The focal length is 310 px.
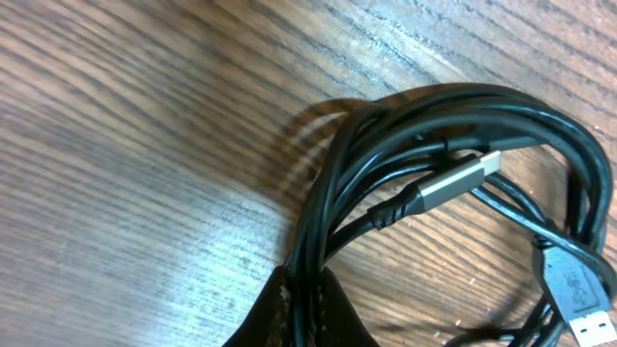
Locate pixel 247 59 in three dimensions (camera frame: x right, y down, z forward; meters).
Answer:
(-0.019, -0.034, 0.093)

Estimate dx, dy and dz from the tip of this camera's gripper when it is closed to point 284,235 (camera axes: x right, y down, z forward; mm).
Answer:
(-8, -11, 20)

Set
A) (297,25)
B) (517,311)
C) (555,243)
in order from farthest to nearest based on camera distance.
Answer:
1. (517,311)
2. (555,243)
3. (297,25)

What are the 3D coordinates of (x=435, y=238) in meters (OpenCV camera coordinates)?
(0.049, 0.025, 0.122)

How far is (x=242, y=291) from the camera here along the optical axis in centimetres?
12.2

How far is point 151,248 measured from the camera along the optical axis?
11.2 cm

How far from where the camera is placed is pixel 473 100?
0.096m

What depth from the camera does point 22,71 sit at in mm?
89

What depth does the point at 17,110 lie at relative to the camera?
0.302 feet

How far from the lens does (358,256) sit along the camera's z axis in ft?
0.398

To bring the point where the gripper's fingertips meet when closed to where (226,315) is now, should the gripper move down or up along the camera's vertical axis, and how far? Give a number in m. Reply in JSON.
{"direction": "down", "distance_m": 0.023}

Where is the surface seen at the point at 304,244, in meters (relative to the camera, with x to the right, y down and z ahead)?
(-0.002, 0.021, 0.094)

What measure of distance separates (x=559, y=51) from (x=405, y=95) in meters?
0.053

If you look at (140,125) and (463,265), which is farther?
(463,265)

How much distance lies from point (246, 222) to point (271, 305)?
4.6 cm

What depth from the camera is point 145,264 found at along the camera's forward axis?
114 millimetres

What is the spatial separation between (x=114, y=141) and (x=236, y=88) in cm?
4.2

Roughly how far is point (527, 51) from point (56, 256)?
6.87 inches

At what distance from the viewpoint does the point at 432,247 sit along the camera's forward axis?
12.3 cm

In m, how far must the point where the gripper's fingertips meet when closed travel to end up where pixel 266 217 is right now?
0.028

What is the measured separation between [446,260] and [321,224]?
0.066 m

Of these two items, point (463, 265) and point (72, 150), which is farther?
point (463, 265)

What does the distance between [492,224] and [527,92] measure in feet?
0.166

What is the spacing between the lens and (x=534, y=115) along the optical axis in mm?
98

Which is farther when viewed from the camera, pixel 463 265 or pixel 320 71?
pixel 463 265

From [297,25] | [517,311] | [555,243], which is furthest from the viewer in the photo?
[517,311]

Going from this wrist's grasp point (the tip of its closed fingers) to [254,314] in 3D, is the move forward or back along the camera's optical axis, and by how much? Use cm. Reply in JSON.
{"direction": "back", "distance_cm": 3.0}
